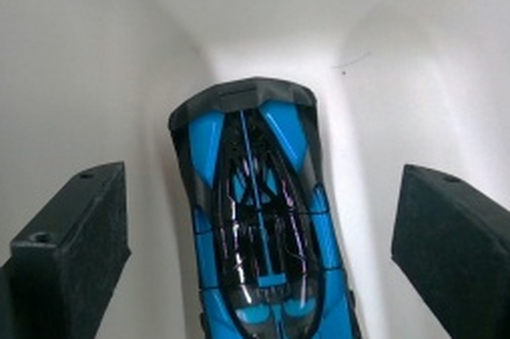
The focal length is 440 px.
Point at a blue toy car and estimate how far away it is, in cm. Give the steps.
Pixel: (280, 321)
Endpoints: (197, 255), (334, 231)
Apparent size = sqrt((334 - 197)**2 + (255 - 231)**2) = 139 px
True size ~ 6.2 cm
Distance = focal length * true size / apparent size = 440 * 6.2 / 139 = 19.6 cm
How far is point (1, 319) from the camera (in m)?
0.058
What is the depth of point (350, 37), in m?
0.236
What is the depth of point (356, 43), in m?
0.241
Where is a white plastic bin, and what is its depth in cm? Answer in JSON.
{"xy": [454, 25], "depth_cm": 21.1}
